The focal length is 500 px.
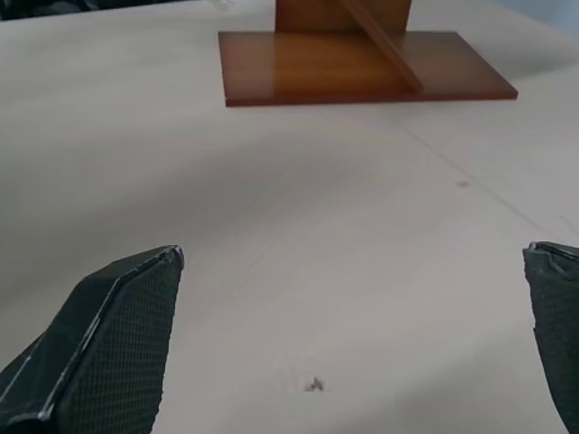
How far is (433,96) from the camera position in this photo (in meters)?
0.485

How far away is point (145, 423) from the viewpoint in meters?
0.081

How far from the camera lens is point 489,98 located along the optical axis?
501 millimetres

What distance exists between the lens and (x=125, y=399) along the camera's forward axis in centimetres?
7.3

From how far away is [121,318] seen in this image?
7.3 cm

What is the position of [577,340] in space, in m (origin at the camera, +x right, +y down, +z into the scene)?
(0.047, 0.020, 0.078)

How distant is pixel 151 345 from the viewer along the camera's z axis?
0.084 m

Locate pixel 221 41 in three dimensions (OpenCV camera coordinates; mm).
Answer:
(-76, -198, 556)

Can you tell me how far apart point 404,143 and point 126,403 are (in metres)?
0.387

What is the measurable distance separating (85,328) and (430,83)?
0.490 metres

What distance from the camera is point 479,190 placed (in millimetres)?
382

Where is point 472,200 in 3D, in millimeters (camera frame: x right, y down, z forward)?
(139, -13, 371)

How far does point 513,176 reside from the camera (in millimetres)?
398

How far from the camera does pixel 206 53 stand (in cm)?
55.3

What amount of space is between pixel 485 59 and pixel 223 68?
1.049 ft
